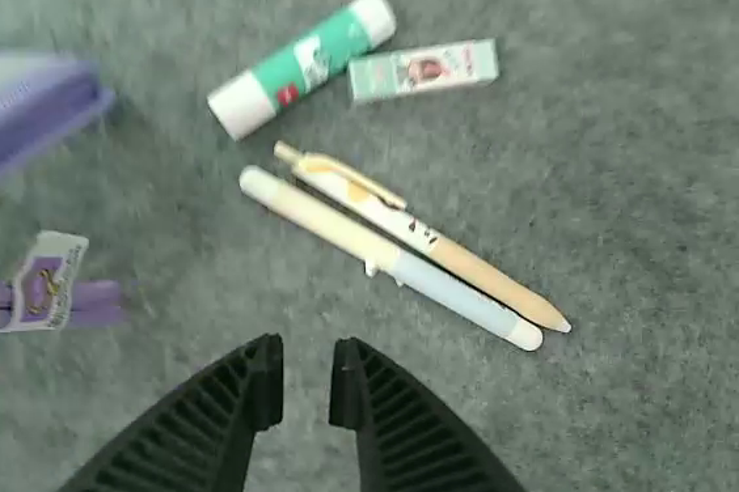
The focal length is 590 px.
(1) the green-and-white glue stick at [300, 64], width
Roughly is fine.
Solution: 2 centimetres
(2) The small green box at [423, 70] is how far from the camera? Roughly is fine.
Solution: 25 centimetres
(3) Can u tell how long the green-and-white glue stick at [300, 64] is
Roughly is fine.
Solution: 9 centimetres
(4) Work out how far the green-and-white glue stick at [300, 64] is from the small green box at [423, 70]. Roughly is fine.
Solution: 5 centimetres
